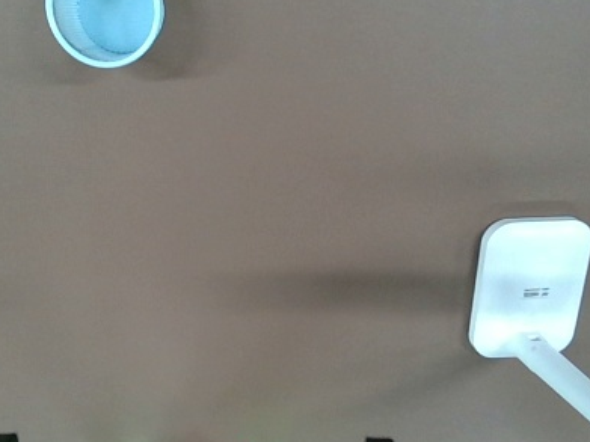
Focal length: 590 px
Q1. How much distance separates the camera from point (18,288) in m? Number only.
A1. 0.615

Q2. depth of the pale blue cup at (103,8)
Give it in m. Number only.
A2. 0.532

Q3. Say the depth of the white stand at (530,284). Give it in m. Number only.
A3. 0.668

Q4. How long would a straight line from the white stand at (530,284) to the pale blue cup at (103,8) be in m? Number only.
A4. 0.530

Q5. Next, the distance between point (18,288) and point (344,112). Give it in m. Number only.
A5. 0.399

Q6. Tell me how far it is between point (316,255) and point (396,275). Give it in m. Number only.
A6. 0.095

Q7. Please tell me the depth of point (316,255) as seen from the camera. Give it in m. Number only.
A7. 0.648

